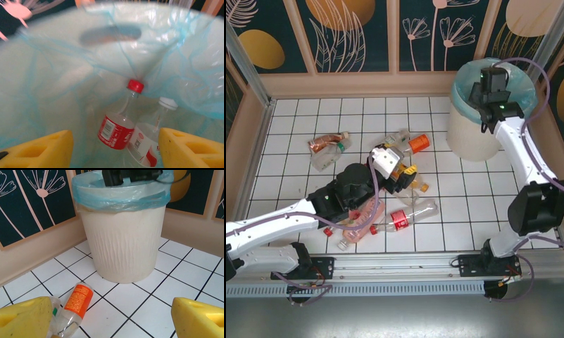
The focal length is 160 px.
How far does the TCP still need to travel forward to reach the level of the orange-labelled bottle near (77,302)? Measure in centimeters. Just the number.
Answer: 21.7
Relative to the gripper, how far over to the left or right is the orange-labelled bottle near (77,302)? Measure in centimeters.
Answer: 8.1 to the left
